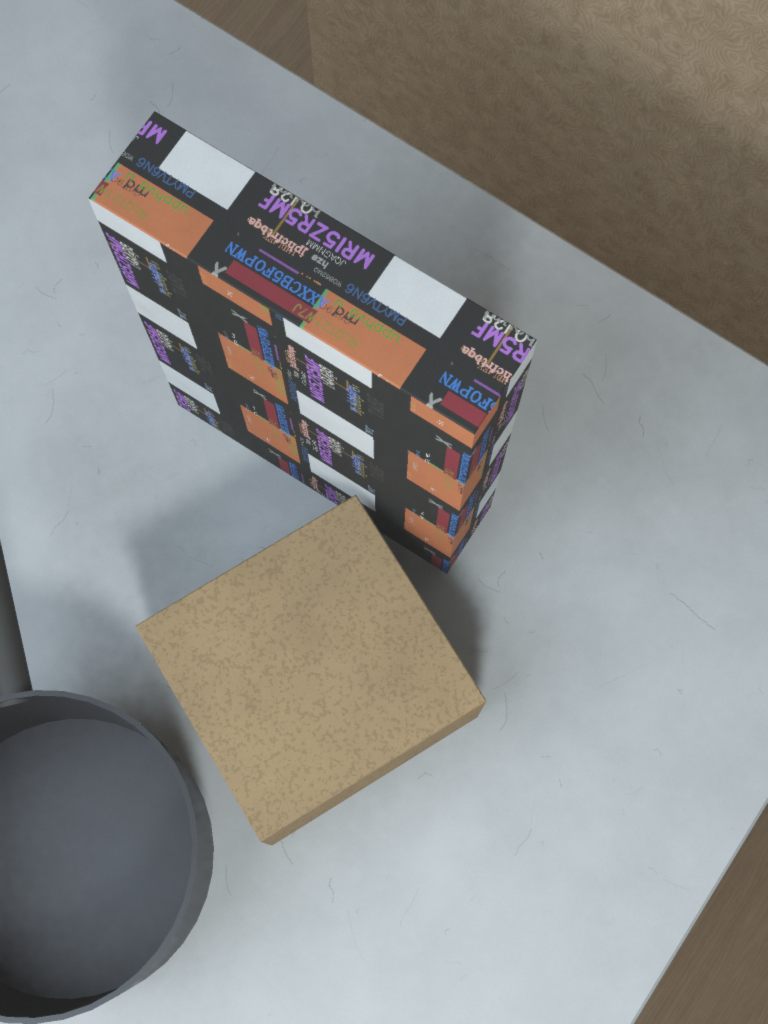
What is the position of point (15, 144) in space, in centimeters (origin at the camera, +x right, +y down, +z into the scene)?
(-24.4, -24.3, 96.8)

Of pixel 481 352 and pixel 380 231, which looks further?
pixel 380 231

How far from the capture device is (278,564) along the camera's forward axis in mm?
812

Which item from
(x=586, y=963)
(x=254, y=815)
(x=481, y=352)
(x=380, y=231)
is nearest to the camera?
(x=481, y=352)

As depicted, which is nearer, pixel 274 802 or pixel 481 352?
pixel 481 352

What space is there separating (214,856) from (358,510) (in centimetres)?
22.2

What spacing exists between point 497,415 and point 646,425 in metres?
0.29

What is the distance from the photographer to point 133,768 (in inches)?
33.99

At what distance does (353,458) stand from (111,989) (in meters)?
0.34

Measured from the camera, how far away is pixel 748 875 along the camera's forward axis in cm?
160.2

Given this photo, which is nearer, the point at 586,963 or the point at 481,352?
the point at 481,352

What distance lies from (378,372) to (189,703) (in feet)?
0.85

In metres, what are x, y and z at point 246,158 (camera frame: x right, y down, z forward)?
(-0.091, -0.233, 0.965)

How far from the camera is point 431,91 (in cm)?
153.3

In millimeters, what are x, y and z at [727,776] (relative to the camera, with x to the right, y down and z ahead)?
(203, 157, 866)

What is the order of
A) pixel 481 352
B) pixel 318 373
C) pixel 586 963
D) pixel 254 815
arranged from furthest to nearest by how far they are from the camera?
pixel 586 963 → pixel 254 815 → pixel 318 373 → pixel 481 352

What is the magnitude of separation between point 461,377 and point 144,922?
40.5cm

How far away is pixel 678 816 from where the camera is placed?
860 mm

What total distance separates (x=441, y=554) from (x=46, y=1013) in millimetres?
329

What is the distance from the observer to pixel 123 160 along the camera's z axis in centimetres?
64.7

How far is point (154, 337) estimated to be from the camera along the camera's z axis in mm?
800

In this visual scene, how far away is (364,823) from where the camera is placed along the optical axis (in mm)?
859

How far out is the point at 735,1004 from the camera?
1569mm
